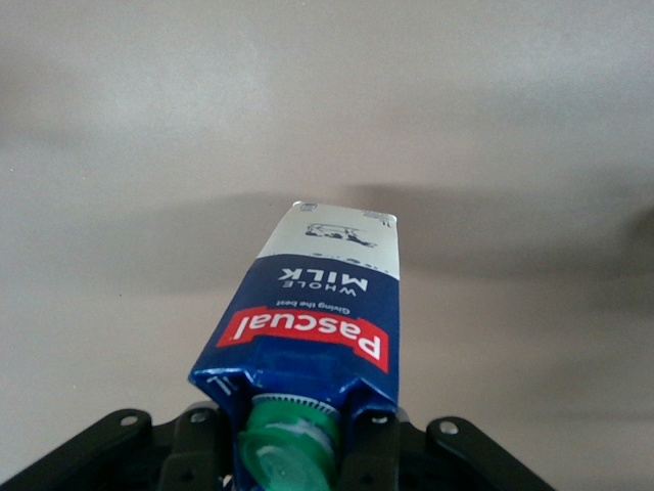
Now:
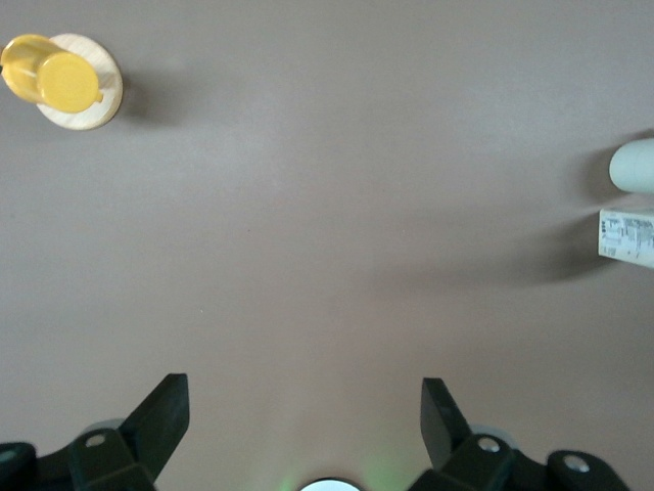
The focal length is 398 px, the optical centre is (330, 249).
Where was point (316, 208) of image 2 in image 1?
[209, 271]
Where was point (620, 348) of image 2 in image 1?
[638, 467]
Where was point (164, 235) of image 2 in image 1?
[5, 295]
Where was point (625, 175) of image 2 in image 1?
out of view
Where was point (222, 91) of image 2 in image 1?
[48, 93]
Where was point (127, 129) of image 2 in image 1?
out of view
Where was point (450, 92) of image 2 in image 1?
[414, 104]
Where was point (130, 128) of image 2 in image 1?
out of view
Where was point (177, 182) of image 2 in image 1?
[8, 227]
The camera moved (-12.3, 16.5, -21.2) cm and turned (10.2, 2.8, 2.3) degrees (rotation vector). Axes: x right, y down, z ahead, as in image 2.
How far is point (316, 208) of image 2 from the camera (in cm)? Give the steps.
Same point in image 1: (209, 271)
Lens distortion: small
Without the rotation = (209, 271) rotated by (-10.2, -2.8, -2.3) degrees = (186, 350)
Parallax in y = 350 - 208 = 142 px
Pixels from centre = 350 - 249 = 101 px
Depth = (focal length × move down - pixels from centre × move ahead) / parallax = (398 × 16.5 - 101 × (-21.2)) / 142 = (6567 - (-2141.2)) / 142 = 8708.2 / 142 = 61.3 cm
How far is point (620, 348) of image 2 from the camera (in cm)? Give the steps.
Same point in image 1: (638, 467)
Lens distortion: small
Without the rotation = (638, 467) rotated by (-10.2, -2.8, -2.3) degrees = (653, 545)
Parallax in y = 545 - 348 = 197 px
Pixels from centre = 545 - 249 = 296 px
Depth = (focal length × move down - pixels from centre × move ahead) / parallax = (398 × 16.5 - 296 × (-21.2)) / 197 = (6567 - (-6275.2)) / 197 = 12842.2 / 197 = 65.2 cm
